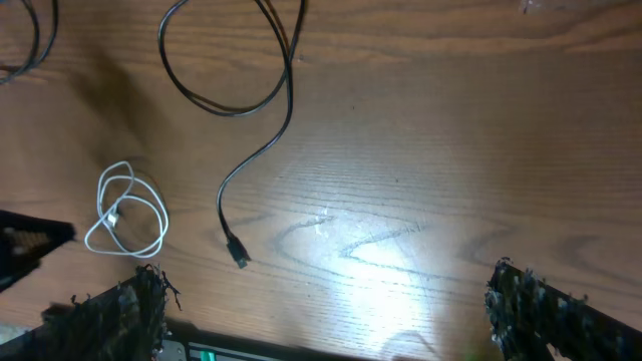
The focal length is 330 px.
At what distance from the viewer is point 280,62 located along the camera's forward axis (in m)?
0.37

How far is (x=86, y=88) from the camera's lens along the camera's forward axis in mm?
453

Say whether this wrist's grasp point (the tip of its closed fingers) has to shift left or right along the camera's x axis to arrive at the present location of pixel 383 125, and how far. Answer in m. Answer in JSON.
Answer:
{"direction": "right", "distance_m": 0.073}

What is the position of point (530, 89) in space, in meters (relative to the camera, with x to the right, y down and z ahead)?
(0.207, -0.087, 0.315)

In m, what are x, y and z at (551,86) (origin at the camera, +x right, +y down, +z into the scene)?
(0.224, -0.089, 0.310)

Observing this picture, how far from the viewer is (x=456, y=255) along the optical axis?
14.59 inches

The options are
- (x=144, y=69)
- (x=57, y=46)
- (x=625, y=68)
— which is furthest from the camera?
(x=57, y=46)

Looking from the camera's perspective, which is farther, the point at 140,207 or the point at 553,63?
the point at 140,207

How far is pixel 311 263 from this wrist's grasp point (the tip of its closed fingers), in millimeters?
336

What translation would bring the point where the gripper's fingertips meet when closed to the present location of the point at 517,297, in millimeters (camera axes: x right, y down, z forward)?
(50, -5, -14)

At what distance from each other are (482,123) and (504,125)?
0.02 metres

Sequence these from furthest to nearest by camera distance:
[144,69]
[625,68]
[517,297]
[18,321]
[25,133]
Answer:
1. [18,321]
2. [25,133]
3. [144,69]
4. [625,68]
5. [517,297]

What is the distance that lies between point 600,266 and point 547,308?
1.191 feet

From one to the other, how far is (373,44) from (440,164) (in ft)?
0.48

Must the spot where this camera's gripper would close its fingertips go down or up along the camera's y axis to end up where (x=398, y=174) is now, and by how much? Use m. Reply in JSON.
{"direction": "up", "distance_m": 0.040}

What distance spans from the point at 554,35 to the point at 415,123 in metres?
0.15

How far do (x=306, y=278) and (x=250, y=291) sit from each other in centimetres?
9.0

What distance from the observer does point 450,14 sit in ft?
1.04

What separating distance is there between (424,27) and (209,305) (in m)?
0.46

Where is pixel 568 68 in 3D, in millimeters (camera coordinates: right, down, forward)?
(235, -104, 303)

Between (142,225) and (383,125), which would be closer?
(383,125)

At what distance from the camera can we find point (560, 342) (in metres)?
0.07

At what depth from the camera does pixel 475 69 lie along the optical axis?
32.3cm

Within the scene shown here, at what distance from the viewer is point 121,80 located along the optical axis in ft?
1.43

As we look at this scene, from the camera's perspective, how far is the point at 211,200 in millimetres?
440

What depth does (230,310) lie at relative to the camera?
477 millimetres

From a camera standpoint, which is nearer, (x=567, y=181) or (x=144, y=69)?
(x=567, y=181)
